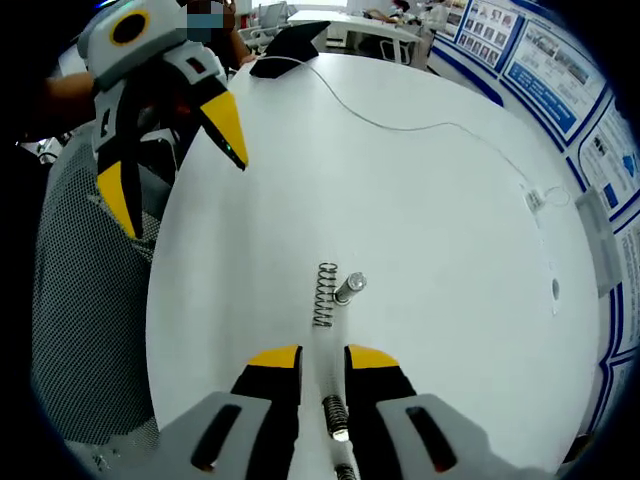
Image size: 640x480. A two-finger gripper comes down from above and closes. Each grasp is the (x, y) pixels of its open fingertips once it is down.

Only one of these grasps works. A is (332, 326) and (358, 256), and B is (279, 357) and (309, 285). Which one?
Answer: A

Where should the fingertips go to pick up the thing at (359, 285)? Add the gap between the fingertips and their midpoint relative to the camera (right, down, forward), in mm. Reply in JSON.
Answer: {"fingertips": [[332, 310], [348, 266]], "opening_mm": 34, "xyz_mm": [12, 30, 148]}

